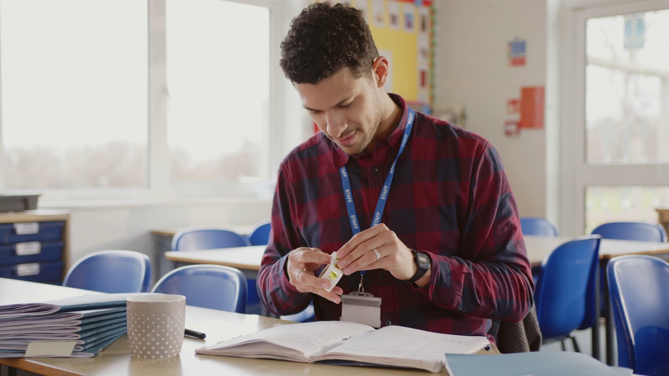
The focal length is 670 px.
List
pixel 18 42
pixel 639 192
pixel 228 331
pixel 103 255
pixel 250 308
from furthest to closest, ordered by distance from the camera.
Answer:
pixel 639 192
pixel 18 42
pixel 250 308
pixel 103 255
pixel 228 331

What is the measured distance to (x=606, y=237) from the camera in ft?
13.4

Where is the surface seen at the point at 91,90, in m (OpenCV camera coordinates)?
(-1.57, -0.63, 4.31)

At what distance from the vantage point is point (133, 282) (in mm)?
2352

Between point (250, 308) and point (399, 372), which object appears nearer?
point (399, 372)

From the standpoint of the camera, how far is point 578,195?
5281 millimetres

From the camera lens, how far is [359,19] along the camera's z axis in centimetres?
152

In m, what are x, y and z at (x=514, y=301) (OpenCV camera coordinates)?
(0.40, 0.25, 1.48)

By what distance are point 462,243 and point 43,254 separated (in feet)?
8.57

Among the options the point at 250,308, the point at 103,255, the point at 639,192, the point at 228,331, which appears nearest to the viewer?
the point at 228,331

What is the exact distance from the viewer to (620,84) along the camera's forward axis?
5020mm

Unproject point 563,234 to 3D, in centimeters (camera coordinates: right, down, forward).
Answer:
(183, 37, 534)

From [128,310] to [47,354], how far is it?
0.18 metres

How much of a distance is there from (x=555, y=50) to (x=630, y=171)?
1.11m

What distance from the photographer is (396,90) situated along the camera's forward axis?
562 centimetres

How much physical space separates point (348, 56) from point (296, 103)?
12.4ft

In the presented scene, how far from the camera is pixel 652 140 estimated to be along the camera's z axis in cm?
491

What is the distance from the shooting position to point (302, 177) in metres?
1.74

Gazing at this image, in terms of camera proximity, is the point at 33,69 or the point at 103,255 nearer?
the point at 103,255

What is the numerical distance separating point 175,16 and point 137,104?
28.3 inches

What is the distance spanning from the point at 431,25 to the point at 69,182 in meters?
3.34

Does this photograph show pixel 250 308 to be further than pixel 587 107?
No

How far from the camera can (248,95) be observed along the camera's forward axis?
5.19m
